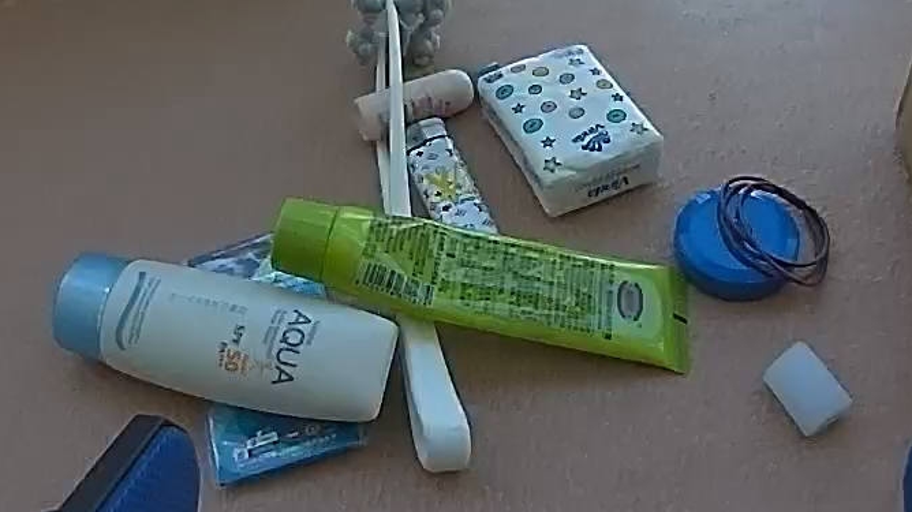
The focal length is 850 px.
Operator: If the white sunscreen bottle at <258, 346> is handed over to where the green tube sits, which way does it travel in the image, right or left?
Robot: Right.
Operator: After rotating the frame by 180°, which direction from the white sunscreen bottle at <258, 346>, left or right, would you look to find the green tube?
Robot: Left.
